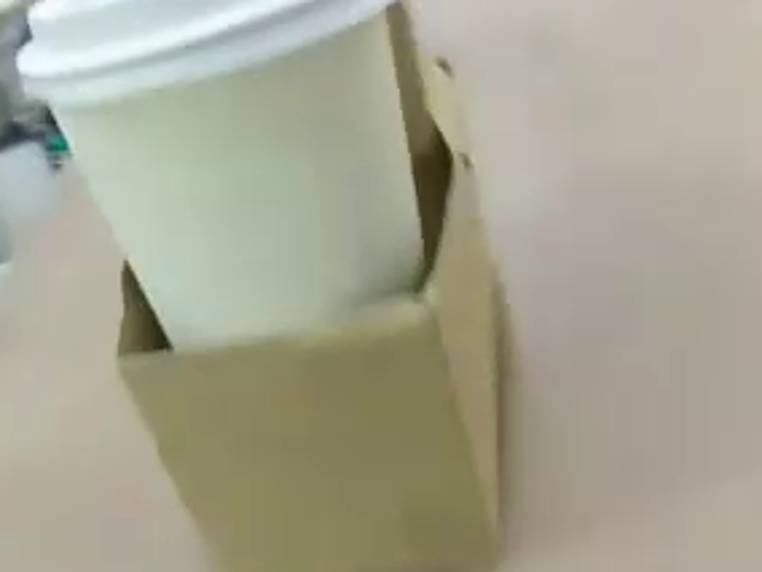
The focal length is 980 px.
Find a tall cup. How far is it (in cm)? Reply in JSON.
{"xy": [213, 79], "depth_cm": 18.2}
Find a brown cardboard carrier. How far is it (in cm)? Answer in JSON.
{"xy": [328, 455], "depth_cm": 25.2}
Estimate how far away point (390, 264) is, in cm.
23.0
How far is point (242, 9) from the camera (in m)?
0.176
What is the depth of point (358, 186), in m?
0.213
